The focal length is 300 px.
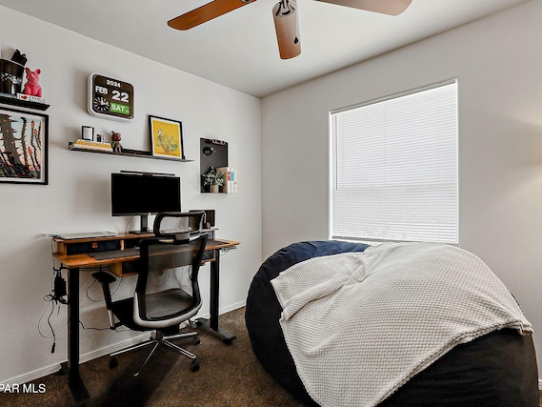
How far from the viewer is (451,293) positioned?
1.25 m

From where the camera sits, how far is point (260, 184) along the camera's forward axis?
3.89 m

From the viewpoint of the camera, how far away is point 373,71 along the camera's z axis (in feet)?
9.16

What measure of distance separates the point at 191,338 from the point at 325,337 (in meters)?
1.77

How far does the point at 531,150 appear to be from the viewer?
1.94m

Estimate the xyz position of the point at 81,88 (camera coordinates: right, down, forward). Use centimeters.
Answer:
(-153, -93, 246)

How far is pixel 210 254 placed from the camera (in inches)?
107

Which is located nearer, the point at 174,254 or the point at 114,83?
the point at 174,254

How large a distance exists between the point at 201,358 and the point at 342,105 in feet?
8.82

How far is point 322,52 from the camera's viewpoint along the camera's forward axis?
2.71 meters

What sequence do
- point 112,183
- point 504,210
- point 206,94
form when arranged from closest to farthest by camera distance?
point 504,210 → point 112,183 → point 206,94

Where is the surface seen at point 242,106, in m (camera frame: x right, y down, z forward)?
(-0.35, -1.21, 3.70)

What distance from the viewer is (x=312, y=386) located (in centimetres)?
138

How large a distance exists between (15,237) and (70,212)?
0.36m

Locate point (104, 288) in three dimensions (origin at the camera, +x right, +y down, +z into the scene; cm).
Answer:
(-115, 59, 210)

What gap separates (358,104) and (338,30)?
2.54ft

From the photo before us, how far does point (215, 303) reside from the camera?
2848 mm

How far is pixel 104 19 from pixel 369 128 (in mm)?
2388

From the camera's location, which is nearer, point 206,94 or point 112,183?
point 112,183

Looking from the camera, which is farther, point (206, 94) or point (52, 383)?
point (206, 94)

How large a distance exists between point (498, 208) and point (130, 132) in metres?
3.06

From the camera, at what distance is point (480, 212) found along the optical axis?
2.17 meters

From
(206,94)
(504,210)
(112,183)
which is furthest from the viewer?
(206,94)
